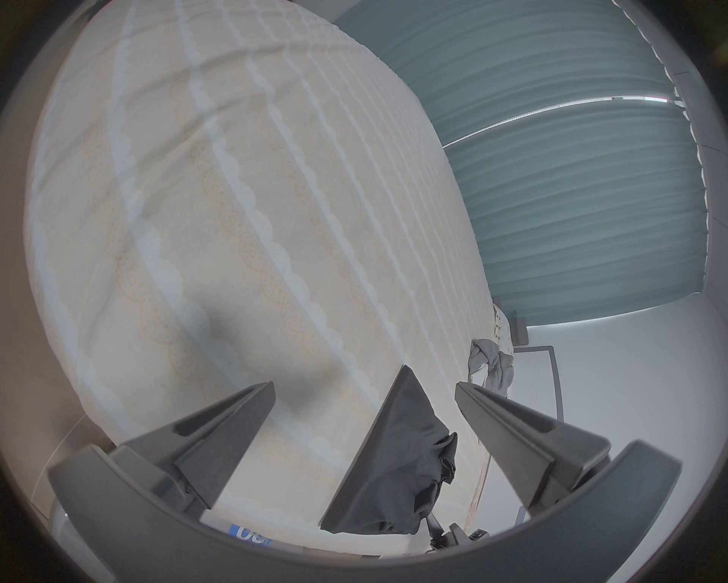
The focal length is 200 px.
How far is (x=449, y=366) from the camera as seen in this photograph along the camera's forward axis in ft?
1.316

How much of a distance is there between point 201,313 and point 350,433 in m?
0.171

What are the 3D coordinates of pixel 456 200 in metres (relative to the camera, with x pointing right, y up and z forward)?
(0.442, 0.431, 0.827)

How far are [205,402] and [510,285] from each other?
1.924 metres

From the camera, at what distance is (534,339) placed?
132.8 cm

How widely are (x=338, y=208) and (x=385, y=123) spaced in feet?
1.075

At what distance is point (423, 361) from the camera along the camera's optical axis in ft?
1.000

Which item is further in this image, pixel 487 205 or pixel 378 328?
pixel 487 205

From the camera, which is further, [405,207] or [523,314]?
[523,314]

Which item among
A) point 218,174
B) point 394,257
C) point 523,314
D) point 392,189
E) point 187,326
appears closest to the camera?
point 187,326

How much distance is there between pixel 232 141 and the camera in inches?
4.70

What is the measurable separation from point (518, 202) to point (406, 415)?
5.214 feet

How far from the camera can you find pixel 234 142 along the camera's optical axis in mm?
120

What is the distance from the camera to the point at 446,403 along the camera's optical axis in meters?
0.371

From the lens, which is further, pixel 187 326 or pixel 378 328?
pixel 378 328

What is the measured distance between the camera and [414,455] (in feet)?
0.741

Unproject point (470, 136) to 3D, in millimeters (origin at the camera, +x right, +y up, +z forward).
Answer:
(751, 1087, 1041)

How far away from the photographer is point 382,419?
0.201 metres

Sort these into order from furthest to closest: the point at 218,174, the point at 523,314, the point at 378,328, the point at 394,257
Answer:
1. the point at 523,314
2. the point at 394,257
3. the point at 378,328
4. the point at 218,174

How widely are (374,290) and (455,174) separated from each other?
1496 mm

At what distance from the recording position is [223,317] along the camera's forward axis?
0.357 feet

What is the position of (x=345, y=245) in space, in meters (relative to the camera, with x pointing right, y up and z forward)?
(-0.019, 0.050, 0.206)

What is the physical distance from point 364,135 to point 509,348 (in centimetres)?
139.9
